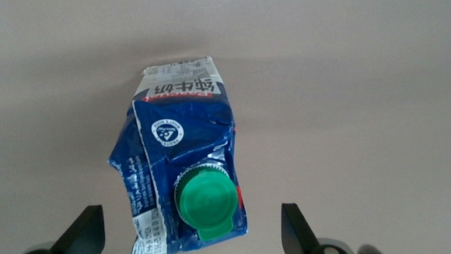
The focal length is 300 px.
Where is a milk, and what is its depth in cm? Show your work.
Position in the image: (183, 146)
Endpoints: (118, 170), (234, 145)
Span in the image = √((234 - 118)² + (170 - 145)²) = 119 px
Real span ≈ 6.1 cm
Distance = focal length · real span / span in the image = 300 · 6.1 / 119 = 15.4 cm
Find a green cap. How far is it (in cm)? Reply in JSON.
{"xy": [204, 202], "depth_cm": 15.0}
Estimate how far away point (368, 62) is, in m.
0.348
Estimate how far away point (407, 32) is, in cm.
34.2
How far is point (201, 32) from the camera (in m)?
0.321
